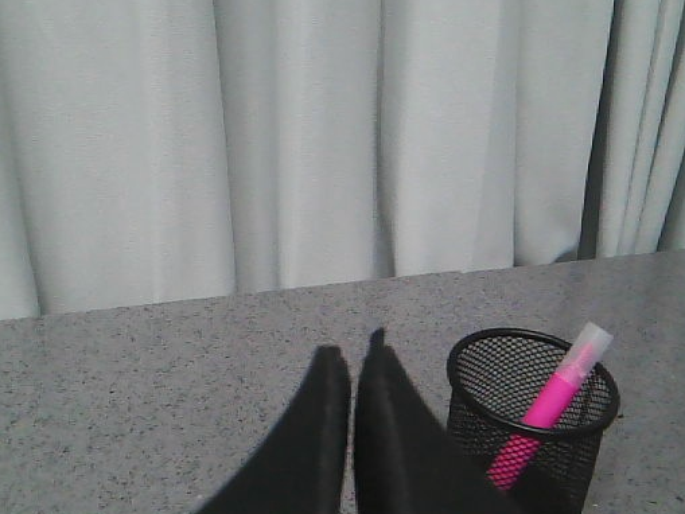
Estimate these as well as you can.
**Question:** Range to pixel (143, 41) (meters)? Reply in plain English.
**Answer:** Roughly 0.470 m.

**Question:** Depth to pixel (646, 511), please. (in meters) Reply in plain English.
**Answer:** 0.407 m from the camera.

**Question:** Which one is deeper in the image, pixel (248, 229) or pixel (673, 493)? Reply in plain English.
**Answer:** Pixel (248, 229), by depth.

**Question:** What is the distance between the camera and pixel (189, 12) (meters)? Reply in plain English.
**Answer:** 0.466 m.

**Question:** Please report the distance between the lens and pixel (71, 176). (in meters) Reply in plain English.
**Answer:** About 0.530 m.

**Question:** Would you say pixel (401, 436) lies more than 0.2 m from where the camera is?
**Answer:** no

**Question:** Distance of pixel (189, 12) relative to pixel (71, 176) (meters)? Reply in plain English.
**Answer:** Close to 0.165 m.

**Question:** how far is pixel (673, 493) from pixel (646, 511) in real life
(in meters) Reply in plain English.
**Answer:** Roughly 0.028 m.

